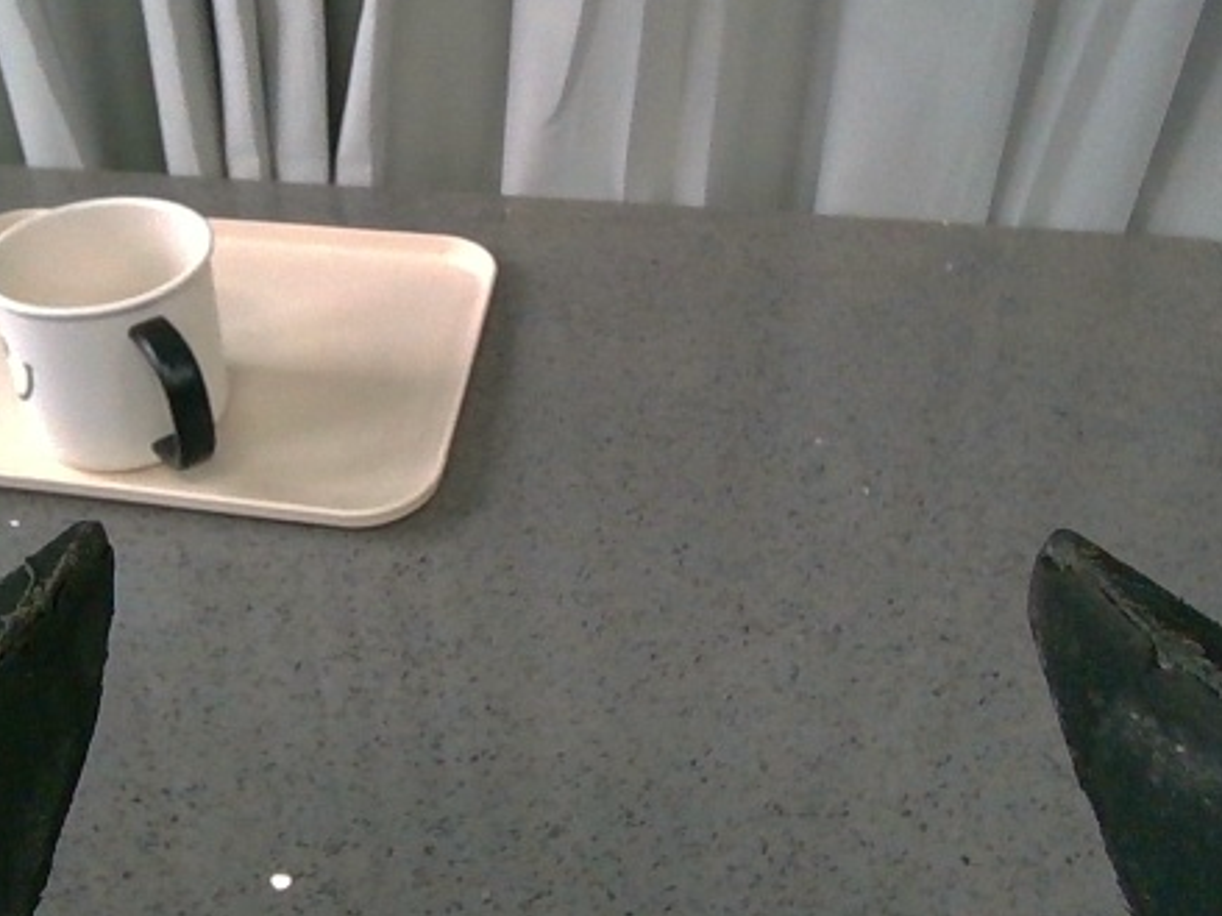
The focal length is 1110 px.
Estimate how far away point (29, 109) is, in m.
0.73
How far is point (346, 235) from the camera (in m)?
0.64
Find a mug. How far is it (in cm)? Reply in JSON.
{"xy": [112, 393], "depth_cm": 44.8}
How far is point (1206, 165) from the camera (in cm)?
62.1
